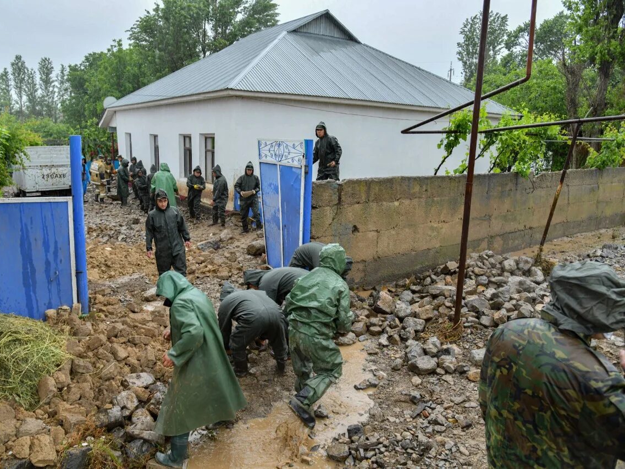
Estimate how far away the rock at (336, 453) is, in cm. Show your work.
Edge pixels: (326, 452), (349, 452)
Real span ≈ 17.9 cm
Span in the image = 349 - 326 = 23 px
Focal length ≈ 470 px
Distance from the camera = focal length * real span / span in the image = 470 * 17.9 / 23 = 365.8 cm
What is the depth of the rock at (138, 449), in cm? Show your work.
Edge pixels: (124, 452), (153, 445)
Real span ≈ 22.8 cm
Span in the image = sqrt((153 - 124)^2 + (452 - 445)^2) = 30 px
Distance from the camera = focal length * real span / span in the image = 470 * 22.8 / 30 = 357.2 cm
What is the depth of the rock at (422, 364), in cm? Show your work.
Edge pixels: (408, 367), (436, 360)
Real span ≈ 30.0 cm
Span in the image = sqrt((436 - 408)^2 + (367 - 360)^2) = 29 px
Distance from the camera = focal length * real span / span in the image = 470 * 30.0 / 29 = 486.2 cm
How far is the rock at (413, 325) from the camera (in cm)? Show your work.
Edge pixels: (402, 321), (425, 327)
Real span ≈ 27.5 cm
Span in the image = sqrt((425 - 402)^2 + (327 - 321)^2) = 24 px
Distance from the camera = focal length * real span / span in the image = 470 * 27.5 / 24 = 538.5 cm
